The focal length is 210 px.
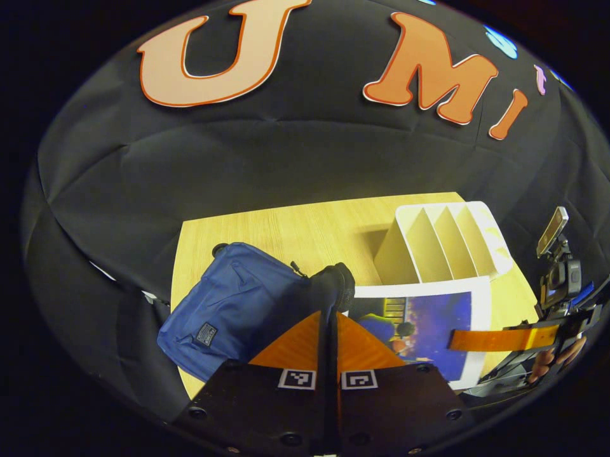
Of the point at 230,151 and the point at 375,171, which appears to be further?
the point at 375,171

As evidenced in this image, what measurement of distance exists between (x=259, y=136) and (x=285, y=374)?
0.439 meters

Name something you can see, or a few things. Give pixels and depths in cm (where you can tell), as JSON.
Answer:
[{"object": "blue schoolbag", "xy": [229, 304], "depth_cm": 33.1}, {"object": "white bookshelf", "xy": [445, 241]}, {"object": "wooden table", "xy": [298, 228], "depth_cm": 59.1}, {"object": "held book", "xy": [432, 317]}]

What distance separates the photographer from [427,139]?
0.443m

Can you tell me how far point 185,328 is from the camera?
27.5cm

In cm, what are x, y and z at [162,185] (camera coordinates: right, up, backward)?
(-36.2, 12.5, -41.1)

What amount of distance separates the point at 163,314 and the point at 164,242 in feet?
1.133

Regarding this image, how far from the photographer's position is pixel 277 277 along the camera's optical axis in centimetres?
38.8

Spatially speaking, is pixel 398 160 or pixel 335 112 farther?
pixel 398 160

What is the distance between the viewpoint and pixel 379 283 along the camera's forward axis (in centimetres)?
48.0

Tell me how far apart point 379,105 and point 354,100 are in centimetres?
5.9

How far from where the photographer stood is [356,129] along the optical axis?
0.400 meters

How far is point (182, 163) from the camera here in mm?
386

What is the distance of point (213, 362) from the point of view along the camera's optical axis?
0.247 m

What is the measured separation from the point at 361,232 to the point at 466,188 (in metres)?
0.650

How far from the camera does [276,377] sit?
0.060 meters

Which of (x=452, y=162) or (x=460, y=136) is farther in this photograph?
(x=452, y=162)

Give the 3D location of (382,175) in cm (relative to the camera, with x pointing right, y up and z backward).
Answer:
(23.3, 18.6, -56.9)
